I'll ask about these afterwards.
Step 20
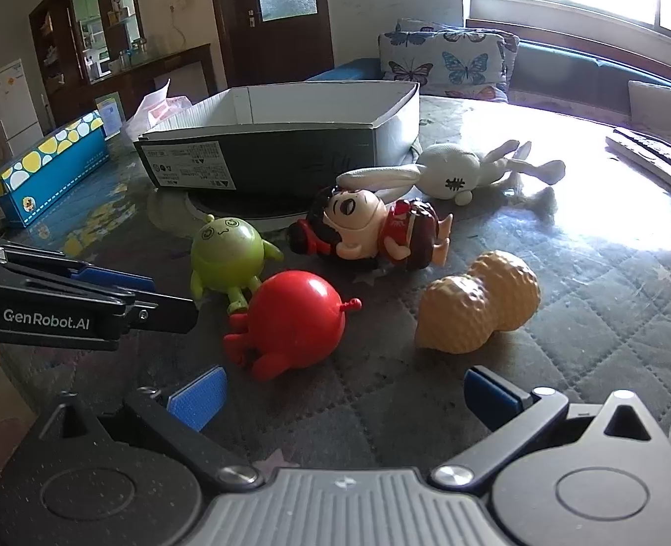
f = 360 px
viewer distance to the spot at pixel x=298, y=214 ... 331 mm
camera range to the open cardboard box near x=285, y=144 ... 301 mm
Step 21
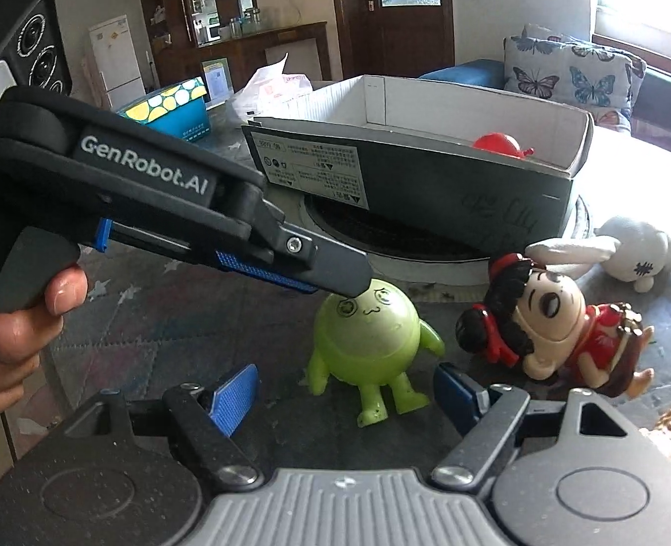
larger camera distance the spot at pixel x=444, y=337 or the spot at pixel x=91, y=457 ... The spot at pixel x=444, y=337
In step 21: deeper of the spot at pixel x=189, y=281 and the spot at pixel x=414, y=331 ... The spot at pixel x=189, y=281
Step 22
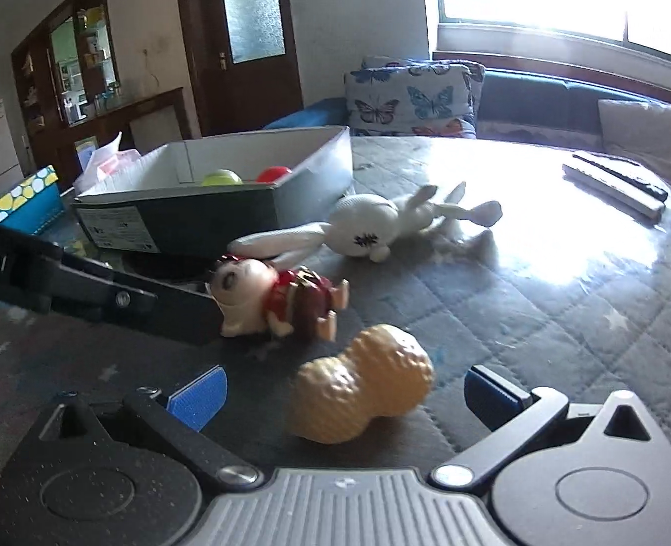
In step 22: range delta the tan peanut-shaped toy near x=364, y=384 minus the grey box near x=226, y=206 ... -121 mm
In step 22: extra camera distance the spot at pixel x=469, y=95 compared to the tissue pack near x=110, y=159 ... 916 mm
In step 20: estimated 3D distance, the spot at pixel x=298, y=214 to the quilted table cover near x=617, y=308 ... 273 mm
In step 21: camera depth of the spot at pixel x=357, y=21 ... 2168 mm
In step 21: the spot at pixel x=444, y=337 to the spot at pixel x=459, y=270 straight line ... 63 mm
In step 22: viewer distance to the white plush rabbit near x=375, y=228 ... 275 mm
